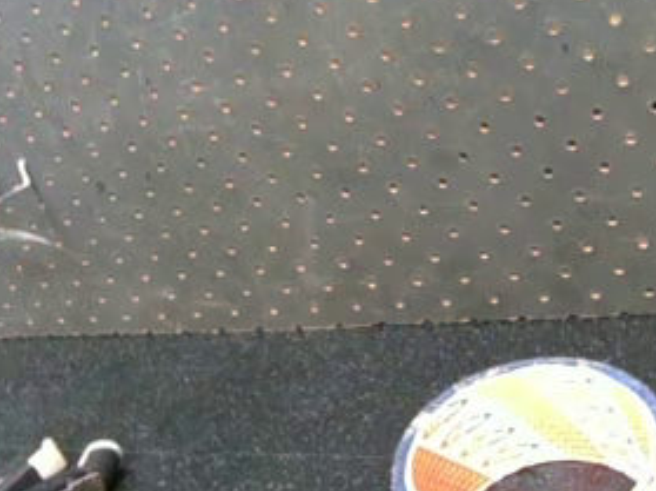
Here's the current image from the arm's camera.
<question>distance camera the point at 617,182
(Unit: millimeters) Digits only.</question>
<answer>330</answer>
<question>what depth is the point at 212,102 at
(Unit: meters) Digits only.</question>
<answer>0.401</answer>
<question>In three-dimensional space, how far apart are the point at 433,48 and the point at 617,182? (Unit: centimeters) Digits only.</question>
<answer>10.2</answer>
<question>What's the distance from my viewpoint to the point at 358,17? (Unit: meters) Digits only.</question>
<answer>0.348</answer>
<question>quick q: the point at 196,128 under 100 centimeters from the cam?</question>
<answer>Yes</answer>
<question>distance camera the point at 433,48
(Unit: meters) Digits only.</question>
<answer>0.339</answer>
